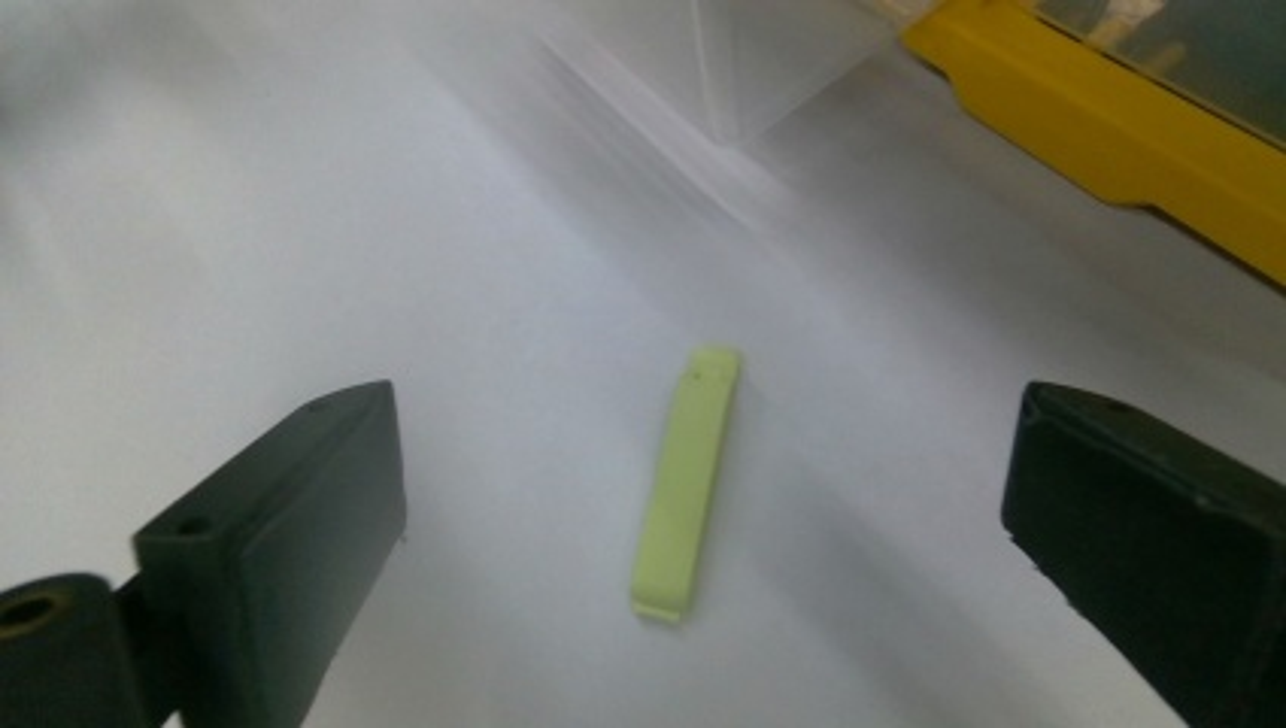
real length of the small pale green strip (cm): 7
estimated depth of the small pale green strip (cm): 16
